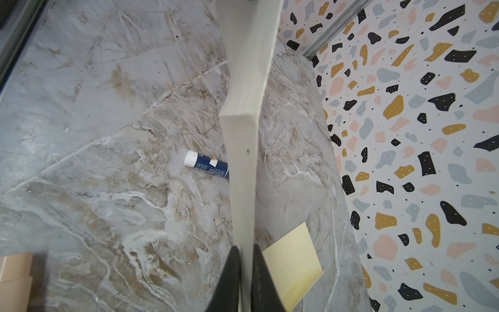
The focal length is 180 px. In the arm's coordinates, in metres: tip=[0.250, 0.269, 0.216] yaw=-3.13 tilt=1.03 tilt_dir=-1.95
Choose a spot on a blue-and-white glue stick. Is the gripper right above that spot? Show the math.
Blue-and-white glue stick: at (206, 164)
Spot straight below the gripper: (165, 248)
Gap right in the picture ≈ 0.038 m
Gap up in the picture ≈ 0.119 m
Picture right, in the arm's axes = (cos(yaw), sin(yaw)) = (cos(-3.13), sin(-3.13)) = (-1.000, -0.012)
Picture up, in the arm's axes = (-sin(yaw), cos(yaw)) = (0.012, -1.000)
Move = gap right · picture right + gap up · picture up = 0.038 · (-1.000, -0.012) + 0.119 · (0.012, -1.000) = (-0.037, -0.119) m
Goal = tip + move = (0.250, 0.269) + (-0.037, -0.119) = (0.213, 0.150) m
Distance to move = √((-0.037)² + (-0.119)²) = 0.125 m
Lined up (within 0.02 m)? 0.125 ≥ 0.02, so no
